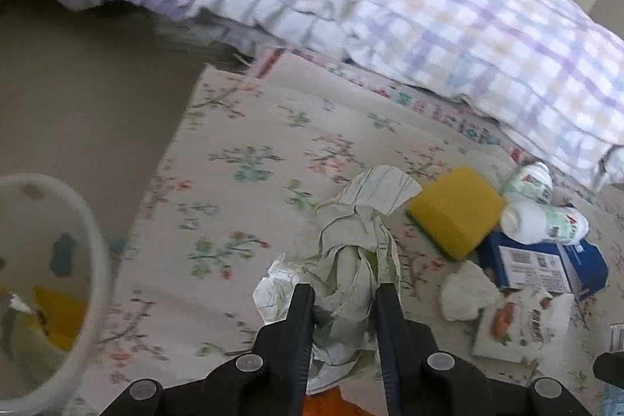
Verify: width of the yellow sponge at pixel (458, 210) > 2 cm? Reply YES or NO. YES
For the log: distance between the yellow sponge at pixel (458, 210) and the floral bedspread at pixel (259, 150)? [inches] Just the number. 6.4
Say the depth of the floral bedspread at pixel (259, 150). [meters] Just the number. 0.277
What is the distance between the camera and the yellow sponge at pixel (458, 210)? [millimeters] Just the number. 265
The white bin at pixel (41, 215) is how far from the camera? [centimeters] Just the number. 20.0
